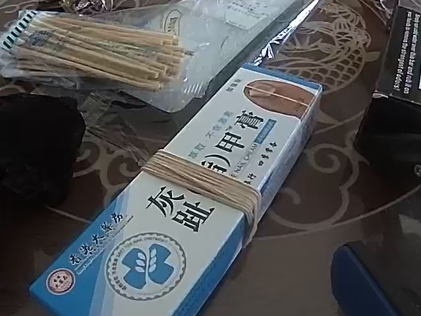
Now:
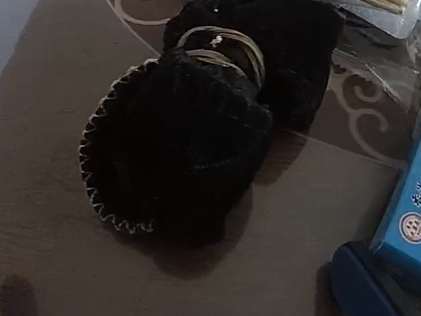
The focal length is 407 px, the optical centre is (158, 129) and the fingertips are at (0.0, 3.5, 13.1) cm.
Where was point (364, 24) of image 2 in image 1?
[141, 103]
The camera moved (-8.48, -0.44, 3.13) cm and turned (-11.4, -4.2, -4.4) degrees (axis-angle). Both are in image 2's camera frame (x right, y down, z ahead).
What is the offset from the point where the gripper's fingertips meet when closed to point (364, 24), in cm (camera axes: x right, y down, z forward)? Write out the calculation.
Match in image 1: (141, 103)
Lens distortion: too large to triangulate
Depth by eye: about 16.4 cm
Right of the camera: about 9.4 cm
Down from the camera: about -4.8 cm
From the fingertips = (right, down, depth) - fingertips = (9.4, -4.8, 16.4) - (0.0, 3.5, 13.1) = (9.4, -8.3, 3.3) cm
If I closed now, would that point be between the fingertips? no
